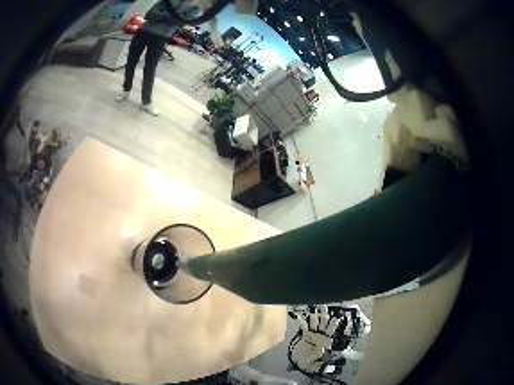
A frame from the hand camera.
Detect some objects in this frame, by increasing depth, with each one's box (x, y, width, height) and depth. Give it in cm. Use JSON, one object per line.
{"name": "clear glass cup", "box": [131, 224, 84, 80], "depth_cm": 28.6}
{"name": "green potted plant", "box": [206, 91, 30, 38], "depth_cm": 132.9}
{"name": "gray cabinet", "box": [235, 70, 77, 68], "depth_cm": 151.9}
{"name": "white box", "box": [233, 115, 25, 35], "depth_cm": 153.2}

